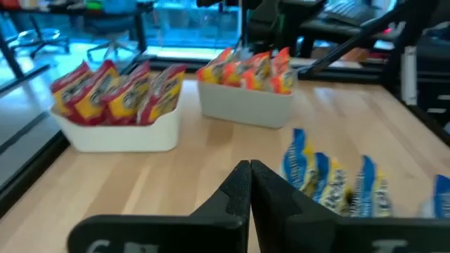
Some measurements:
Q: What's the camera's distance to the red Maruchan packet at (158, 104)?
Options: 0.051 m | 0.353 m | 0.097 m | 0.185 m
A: 0.353 m
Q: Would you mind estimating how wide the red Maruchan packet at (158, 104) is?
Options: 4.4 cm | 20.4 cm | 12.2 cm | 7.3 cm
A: 4.4 cm
